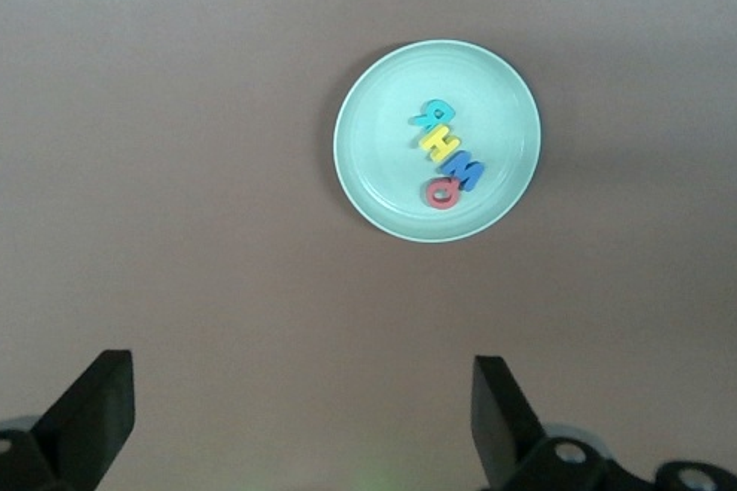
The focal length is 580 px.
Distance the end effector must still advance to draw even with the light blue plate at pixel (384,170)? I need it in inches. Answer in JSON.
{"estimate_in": 17}
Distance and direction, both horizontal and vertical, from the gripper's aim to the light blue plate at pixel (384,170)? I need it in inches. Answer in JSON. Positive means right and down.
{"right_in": 2, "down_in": -1}
